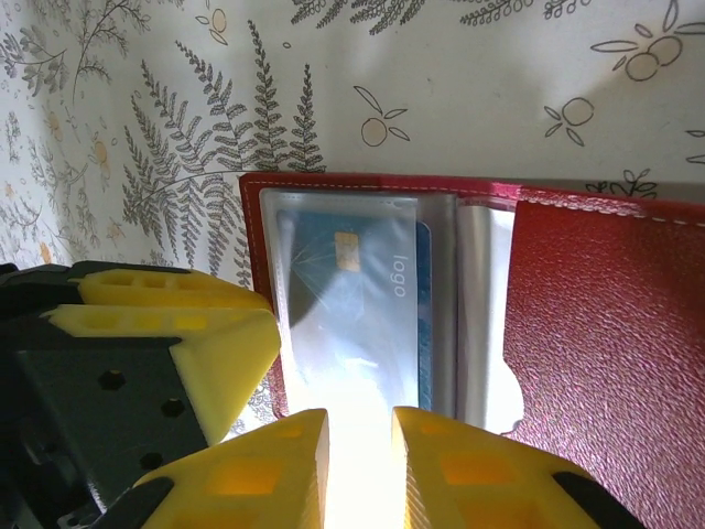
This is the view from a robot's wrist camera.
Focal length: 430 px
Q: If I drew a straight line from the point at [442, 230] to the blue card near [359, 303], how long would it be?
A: 34 mm
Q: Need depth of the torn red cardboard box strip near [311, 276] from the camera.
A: The camera can't see the torn red cardboard box strip from here.
